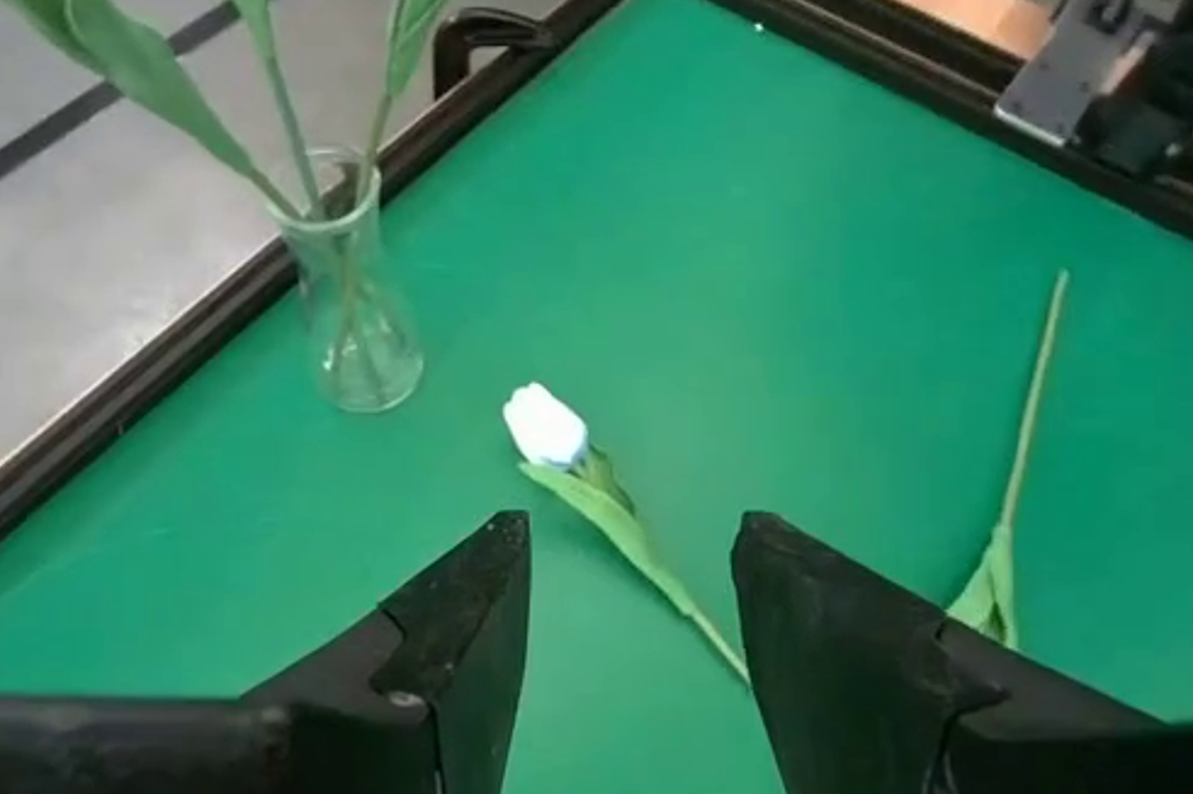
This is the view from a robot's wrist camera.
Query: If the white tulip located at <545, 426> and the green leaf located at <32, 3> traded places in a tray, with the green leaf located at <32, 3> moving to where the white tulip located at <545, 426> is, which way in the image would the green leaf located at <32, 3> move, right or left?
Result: right
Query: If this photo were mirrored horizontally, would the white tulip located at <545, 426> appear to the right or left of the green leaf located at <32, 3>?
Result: left
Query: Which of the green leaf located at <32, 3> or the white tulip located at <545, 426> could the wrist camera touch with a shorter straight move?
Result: the green leaf
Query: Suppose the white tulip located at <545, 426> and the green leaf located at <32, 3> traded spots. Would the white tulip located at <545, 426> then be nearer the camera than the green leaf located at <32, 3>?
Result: yes
